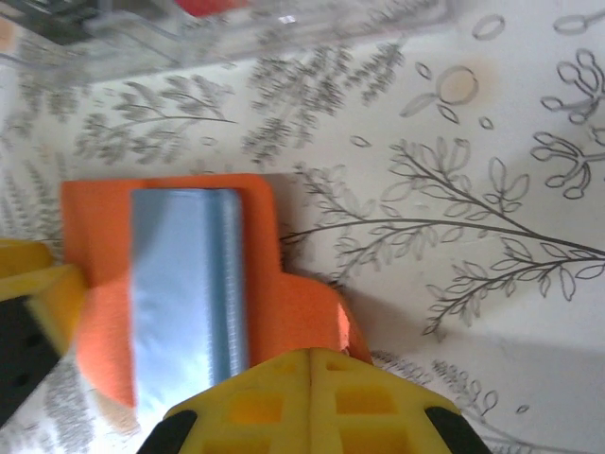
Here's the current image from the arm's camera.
Query: camera to the blue-grey pocket panel at (x=184, y=285) distance pls
[mm] Roughly is fine.
Result: 123
Query: What depth would a depth sensor at the camera report for the surface at (x=294, y=16) in mm? Roughly is fine.
Result: 112
Query: What's the straight distance from the surface at (x=139, y=341) over to the blue-grey pocket panel at (x=184, y=285) in mm? Roughly is fine.
Result: 39
Query: Quick one: depth of the surface at (x=541, y=82) in mm? Roughly is fine.
Result: 80
Query: depth check: the surface at (x=530, y=53) vs the surface at (x=98, y=214), which is farther
Result: surface at (x=98, y=214)
Query: Give me the depth of the surface at (x=139, y=341). [mm] Roughly is fine.
Result: 141
